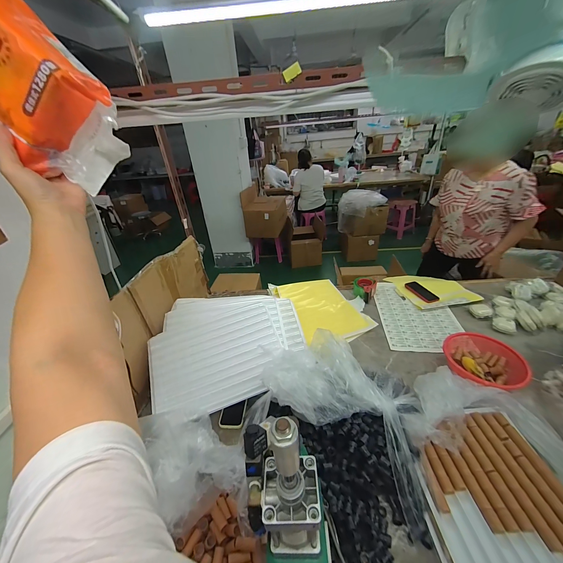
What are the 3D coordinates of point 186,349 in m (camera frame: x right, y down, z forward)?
(-0.339, 0.242, 0.881)

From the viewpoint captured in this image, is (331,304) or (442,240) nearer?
(331,304)

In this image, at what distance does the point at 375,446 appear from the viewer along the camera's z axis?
2.085ft

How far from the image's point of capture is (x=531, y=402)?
763 millimetres

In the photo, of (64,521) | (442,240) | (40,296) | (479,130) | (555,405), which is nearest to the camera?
(64,521)

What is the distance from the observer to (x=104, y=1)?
2.346 ft

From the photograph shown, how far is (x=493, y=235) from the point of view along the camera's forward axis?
4.603 feet

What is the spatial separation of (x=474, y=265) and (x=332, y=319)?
1015 mm

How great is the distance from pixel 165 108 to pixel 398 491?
0.967 meters

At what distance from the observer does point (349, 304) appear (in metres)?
1.244

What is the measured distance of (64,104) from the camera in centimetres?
29.4

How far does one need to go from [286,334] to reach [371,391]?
1.159 feet

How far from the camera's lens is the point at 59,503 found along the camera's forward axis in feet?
0.492

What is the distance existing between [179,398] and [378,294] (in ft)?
3.486

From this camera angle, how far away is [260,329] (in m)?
0.912

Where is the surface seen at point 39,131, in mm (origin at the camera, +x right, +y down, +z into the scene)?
(-295, -183, 302)

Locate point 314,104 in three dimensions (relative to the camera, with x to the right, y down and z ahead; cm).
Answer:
(6.1, -33.2, 46.7)

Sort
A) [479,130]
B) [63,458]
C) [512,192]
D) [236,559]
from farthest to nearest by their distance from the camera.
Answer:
[512,192] > [479,130] > [236,559] > [63,458]

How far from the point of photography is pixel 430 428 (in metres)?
0.633

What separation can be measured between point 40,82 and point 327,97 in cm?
41.4

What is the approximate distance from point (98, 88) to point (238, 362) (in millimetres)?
765

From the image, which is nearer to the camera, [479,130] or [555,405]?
[555,405]
